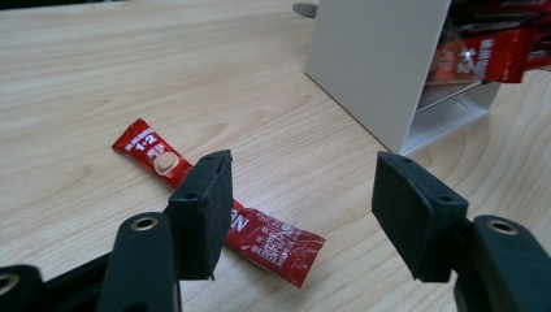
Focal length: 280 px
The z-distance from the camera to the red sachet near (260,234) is 146 mm.
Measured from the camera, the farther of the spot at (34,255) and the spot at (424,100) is the spot at (424,100).
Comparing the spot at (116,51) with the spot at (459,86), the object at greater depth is the spot at (116,51).
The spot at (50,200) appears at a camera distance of 155 mm.
